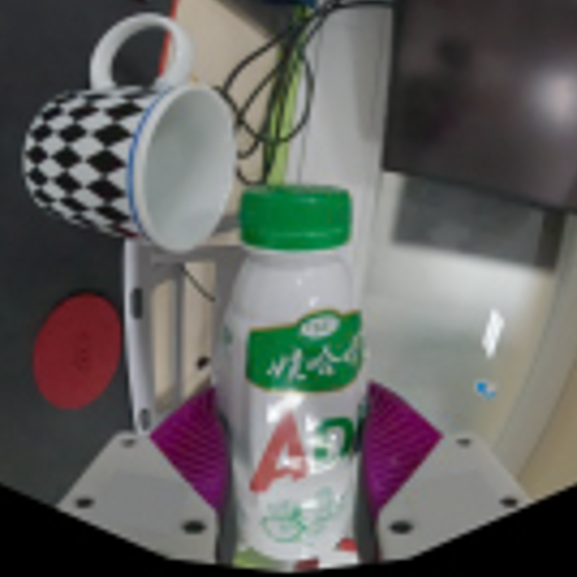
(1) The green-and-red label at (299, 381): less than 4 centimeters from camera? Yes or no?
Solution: No.
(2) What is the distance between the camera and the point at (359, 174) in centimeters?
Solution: 42.8
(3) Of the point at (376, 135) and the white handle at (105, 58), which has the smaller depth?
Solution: white handle at (105, 58)
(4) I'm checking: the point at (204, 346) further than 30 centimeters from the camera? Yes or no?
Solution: Yes.
